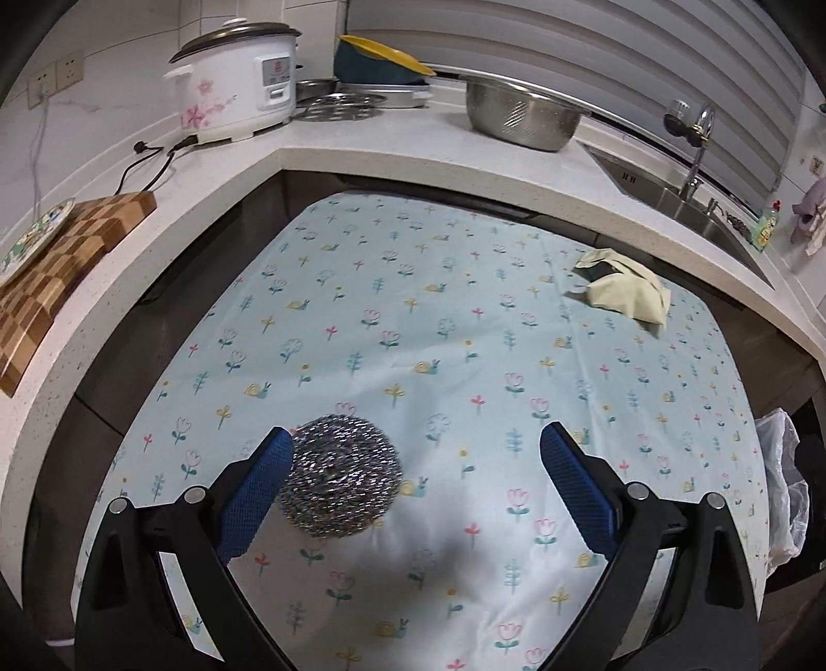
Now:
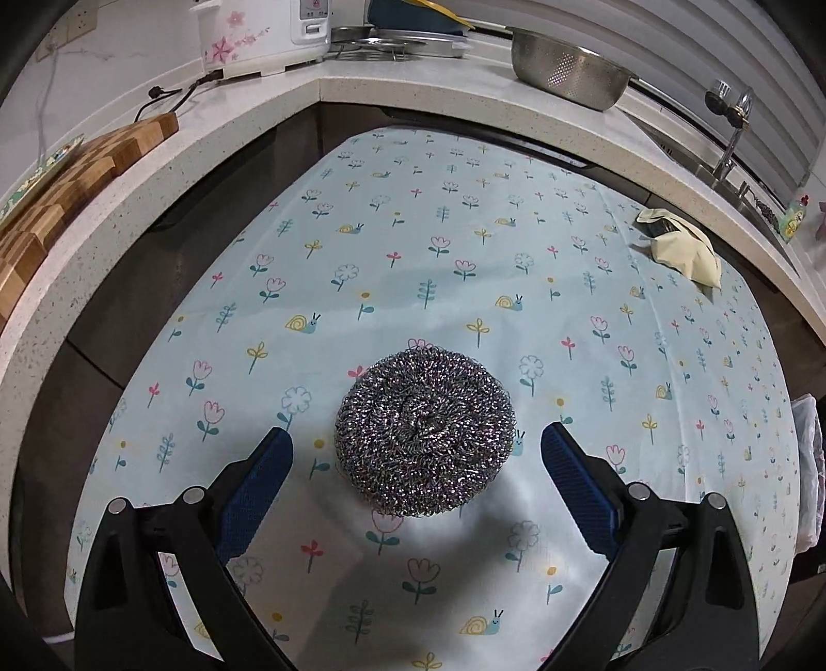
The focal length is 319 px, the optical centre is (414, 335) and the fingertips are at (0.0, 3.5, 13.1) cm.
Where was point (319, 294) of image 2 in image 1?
[270, 366]
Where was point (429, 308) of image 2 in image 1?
[355, 376]
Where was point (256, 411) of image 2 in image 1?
[224, 458]
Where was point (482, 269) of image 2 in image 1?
[406, 338]
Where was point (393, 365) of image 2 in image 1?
[313, 428]
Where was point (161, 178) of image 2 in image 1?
[144, 260]
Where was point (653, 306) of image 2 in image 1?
[579, 354]
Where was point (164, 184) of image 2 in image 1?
[147, 265]
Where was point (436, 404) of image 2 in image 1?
[338, 459]
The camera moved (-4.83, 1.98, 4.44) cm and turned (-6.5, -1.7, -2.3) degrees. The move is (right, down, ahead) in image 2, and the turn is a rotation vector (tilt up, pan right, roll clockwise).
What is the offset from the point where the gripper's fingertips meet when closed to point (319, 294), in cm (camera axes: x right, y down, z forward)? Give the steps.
In image 1: (270, 366)
Lens distortion: too large to triangulate
Depth ≈ 20.1 cm
Right of the camera ≈ -6.2 cm
Down from the camera ≈ -2.6 cm
Offset = (right, down, depth) - fingertips = (-6.2, -2.6, 20.1) - (0.0, 3.5, 13.1) = (-6.2, -6.1, 7.0) cm
Between the fingers? no
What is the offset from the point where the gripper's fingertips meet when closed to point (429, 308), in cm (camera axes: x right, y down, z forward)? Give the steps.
In image 1: (355, 376)
Lens distortion: small
Without the rotation = (355, 376) rotated by (6.5, 1.7, 2.3) degrees = (364, 337)
Shift in x = 364 - 429 = -65 px
Pixels from centre = 364 - 414 = -50 px
Depth = (focal length × move right - pixels from centre × move ahead) / shift = (319 × (-4.83) - (-50) × 4.44) / (-65) = (-1540.77 - (-222)) / (-65) = -1318.77 / (-65) = 20.3 cm
Right of the camera = (x - centre x) × depth / focal length = (429 - 414) × 20.3 / 319 = 1.0 cm
Down from the camera = (y - centre y) × depth / focal length = (308 - 335) × 20.3 / 319 = -1.7 cm
Offset = (right, down, depth) - fingertips = (1.0, -1.7, 20.3) - (0.0, 3.5, 13.1) = (1.0, -5.2, 7.2) cm
Between the fingers? no
